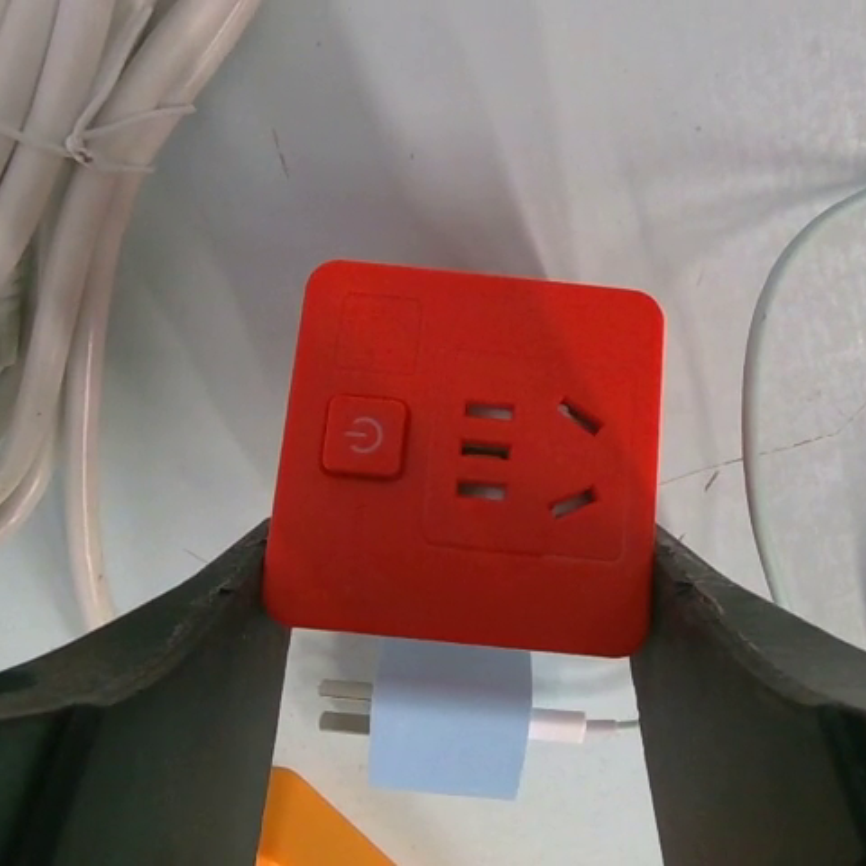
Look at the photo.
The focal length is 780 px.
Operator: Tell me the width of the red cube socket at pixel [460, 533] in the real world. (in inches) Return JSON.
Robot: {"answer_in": 2.3}
